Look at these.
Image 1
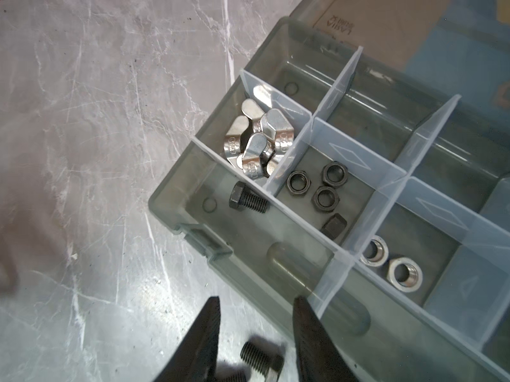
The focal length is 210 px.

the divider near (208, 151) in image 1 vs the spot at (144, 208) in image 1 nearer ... divider near (208, 151) in image 1
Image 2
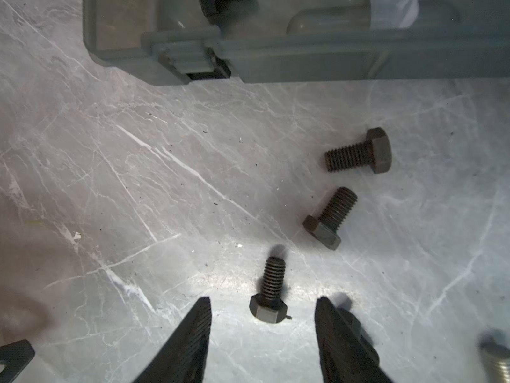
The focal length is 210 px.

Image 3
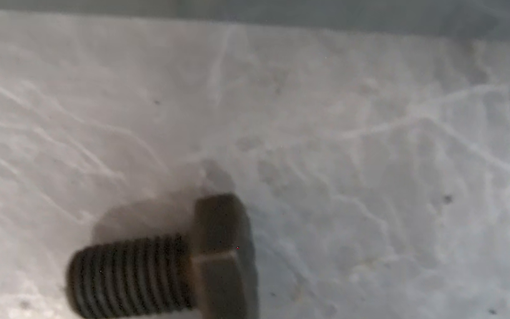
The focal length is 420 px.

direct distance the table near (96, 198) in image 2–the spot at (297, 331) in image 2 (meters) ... 0.179
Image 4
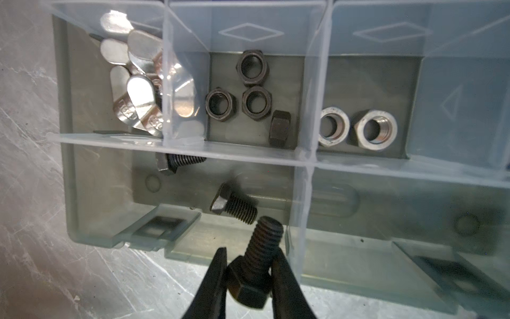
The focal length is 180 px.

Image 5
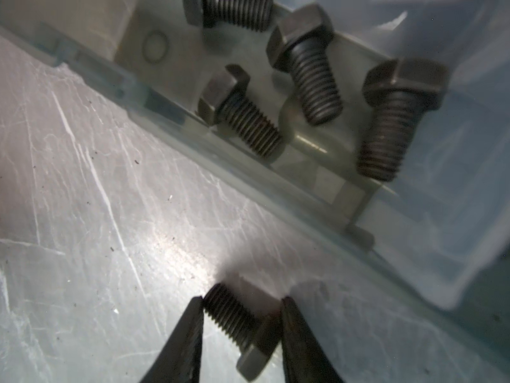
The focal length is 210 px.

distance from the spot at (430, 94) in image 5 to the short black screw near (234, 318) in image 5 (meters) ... 0.104
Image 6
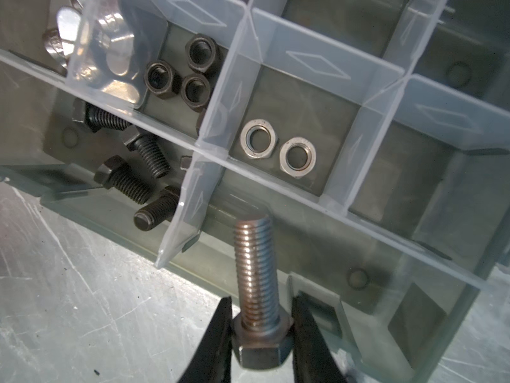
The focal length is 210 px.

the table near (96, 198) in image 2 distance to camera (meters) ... 0.174
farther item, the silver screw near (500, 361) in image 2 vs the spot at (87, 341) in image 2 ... spot at (87, 341) in image 2
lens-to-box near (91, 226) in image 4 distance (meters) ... 0.125
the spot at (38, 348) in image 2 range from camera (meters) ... 0.199
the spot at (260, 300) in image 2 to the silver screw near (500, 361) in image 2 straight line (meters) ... 0.140
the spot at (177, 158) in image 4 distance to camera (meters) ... 0.134
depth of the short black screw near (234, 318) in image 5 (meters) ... 0.095
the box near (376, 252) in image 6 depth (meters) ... 0.150
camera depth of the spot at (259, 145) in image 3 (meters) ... 0.084
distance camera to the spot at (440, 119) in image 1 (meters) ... 0.142
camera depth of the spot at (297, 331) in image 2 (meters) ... 0.152
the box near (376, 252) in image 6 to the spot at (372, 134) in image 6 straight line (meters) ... 0.090
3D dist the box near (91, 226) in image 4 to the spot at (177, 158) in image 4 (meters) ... 0.073
